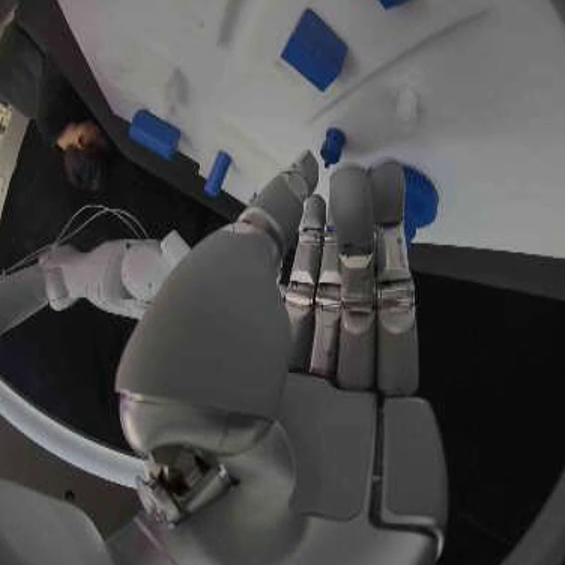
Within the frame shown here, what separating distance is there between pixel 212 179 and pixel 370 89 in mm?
153

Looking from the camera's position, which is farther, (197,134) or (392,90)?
(197,134)

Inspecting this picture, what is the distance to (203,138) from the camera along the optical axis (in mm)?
188

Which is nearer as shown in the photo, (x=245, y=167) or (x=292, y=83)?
(x=292, y=83)

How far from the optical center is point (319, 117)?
10.6 cm

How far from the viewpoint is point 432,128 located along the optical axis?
0.07 m

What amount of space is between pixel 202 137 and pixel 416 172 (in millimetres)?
205

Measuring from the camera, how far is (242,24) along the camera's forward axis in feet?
0.21

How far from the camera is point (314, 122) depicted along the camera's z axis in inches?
4.37

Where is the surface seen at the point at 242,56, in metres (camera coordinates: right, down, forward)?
(-0.020, -0.099, 0.082)

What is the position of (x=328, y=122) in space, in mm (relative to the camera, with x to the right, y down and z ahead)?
(30, -77, 107)

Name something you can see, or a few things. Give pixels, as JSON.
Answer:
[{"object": "ring", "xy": [421, 203]}]

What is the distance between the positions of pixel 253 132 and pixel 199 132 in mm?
80

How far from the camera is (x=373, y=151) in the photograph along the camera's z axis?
111 millimetres

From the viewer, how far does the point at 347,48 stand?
5.8 centimetres

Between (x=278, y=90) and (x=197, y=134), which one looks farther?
(x=197, y=134)

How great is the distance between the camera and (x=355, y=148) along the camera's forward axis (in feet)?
0.38

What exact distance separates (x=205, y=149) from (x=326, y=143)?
0.539 ft
